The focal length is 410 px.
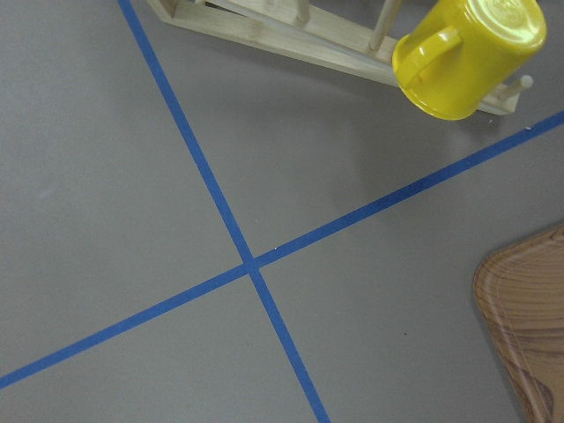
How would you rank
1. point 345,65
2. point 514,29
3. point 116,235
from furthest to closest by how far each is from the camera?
1. point 116,235
2. point 345,65
3. point 514,29

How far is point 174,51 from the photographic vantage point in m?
0.367

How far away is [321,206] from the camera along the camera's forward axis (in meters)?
0.360

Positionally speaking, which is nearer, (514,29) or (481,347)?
(514,29)

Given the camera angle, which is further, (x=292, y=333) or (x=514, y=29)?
(x=292, y=333)

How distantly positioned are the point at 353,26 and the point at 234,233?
0.635 feet

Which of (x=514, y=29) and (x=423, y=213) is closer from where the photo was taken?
(x=514, y=29)

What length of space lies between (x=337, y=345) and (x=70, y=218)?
0.877ft

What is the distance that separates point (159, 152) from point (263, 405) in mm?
246

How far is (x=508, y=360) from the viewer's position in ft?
1.116

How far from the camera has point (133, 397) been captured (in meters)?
0.374

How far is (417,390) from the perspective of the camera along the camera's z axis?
0.355 meters

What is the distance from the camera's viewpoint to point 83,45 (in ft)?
1.225

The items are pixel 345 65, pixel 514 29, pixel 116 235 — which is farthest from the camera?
pixel 116 235

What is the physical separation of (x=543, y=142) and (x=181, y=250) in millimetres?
327

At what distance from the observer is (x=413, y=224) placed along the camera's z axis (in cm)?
35.5

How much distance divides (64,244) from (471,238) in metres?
0.364

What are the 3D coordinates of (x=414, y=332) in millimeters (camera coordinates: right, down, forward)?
(115, 104, 355)

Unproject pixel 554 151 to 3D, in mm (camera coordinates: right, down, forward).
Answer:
(231, -53, 346)

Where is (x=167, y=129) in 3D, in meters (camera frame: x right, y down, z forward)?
(-0.103, -0.075, 0.368)

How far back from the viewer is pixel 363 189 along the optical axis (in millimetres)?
357

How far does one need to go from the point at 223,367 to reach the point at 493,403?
23.6 cm

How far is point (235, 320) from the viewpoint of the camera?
366 millimetres
